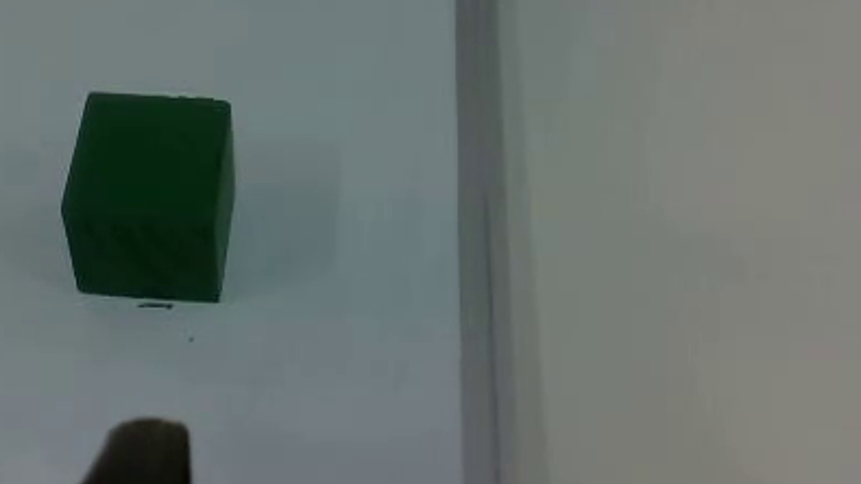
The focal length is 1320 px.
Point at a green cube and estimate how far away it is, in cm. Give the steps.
Pixel: (149, 190)
Edges: (140, 298), (155, 98)
Apparent size = √((155 − 140)² + (298 − 98)²) = 201 px
True size ≈ 6.7 cm
Depth = focal length × true size ÷ apparent size = 1320 × 6.7 ÷ 201 = 44.0 cm
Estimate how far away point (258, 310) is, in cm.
44.2
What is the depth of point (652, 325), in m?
0.435
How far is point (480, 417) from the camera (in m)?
0.413
